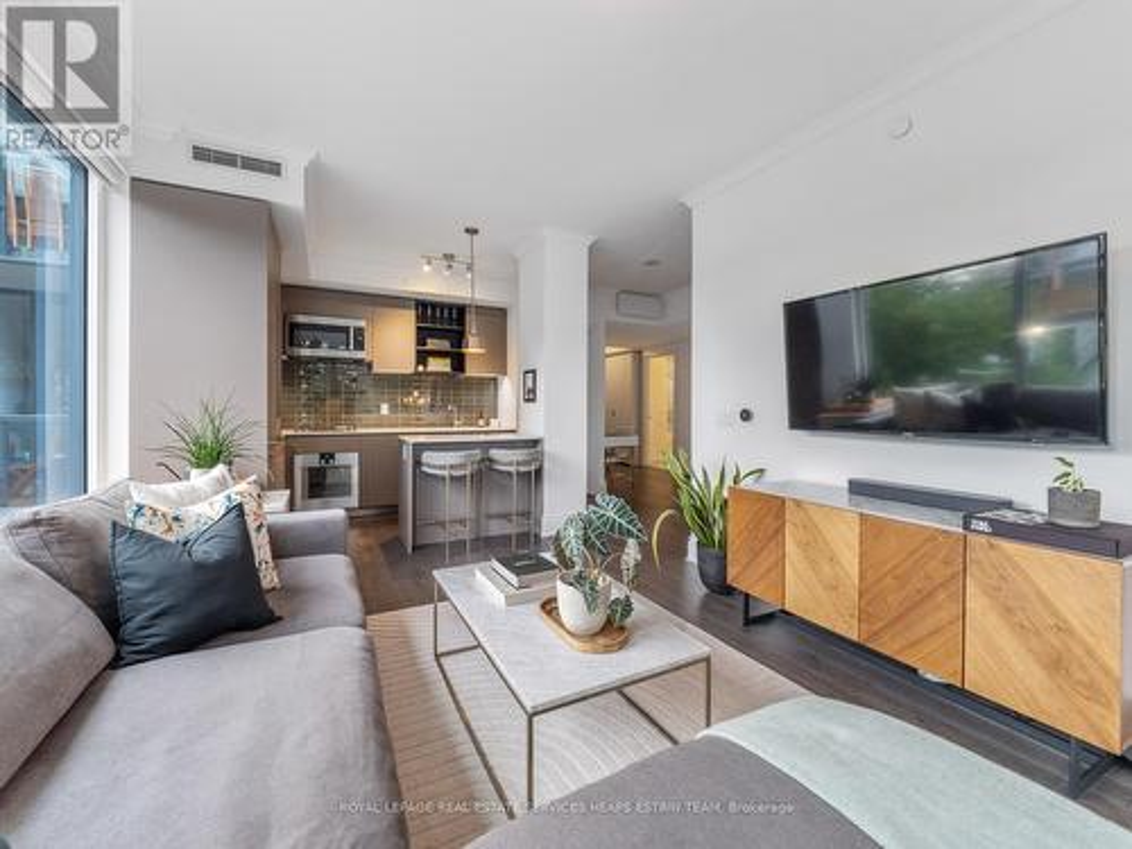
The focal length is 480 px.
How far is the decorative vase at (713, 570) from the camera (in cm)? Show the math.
Endpoints: (709, 546), (715, 594)
True size ≈ 29.7 cm
Apparent size = sqrt((715 - 709)^2 + (594 - 546)^2) = 48 px
Depth = focal length * true size / apparent size = 480 * 29.7 / 48 = 297.0 cm
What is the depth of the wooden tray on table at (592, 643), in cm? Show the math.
Endpoints: (539, 605), (629, 641)
True size ≈ 30.2 cm
Apparent size = sqrt((629 - 539)^2 + (641 - 605)^2) = 97 px
Depth = focal length * true size / apparent size = 480 * 30.2 / 97 = 149.4 cm
